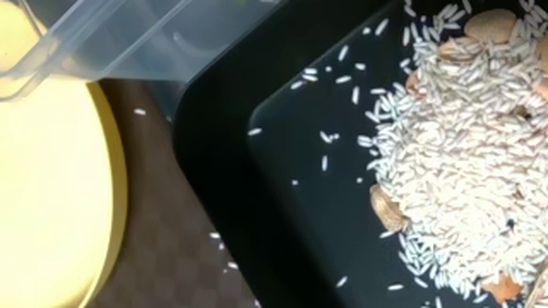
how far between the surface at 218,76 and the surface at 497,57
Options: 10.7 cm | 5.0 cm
10.7 cm
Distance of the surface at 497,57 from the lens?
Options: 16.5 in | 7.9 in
7.9 in
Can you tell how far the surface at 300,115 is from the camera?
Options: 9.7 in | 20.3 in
9.7 in
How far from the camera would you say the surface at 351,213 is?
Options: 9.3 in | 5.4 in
9.3 in
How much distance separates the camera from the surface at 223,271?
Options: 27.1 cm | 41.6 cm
27.1 cm
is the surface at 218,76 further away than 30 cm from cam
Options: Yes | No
No
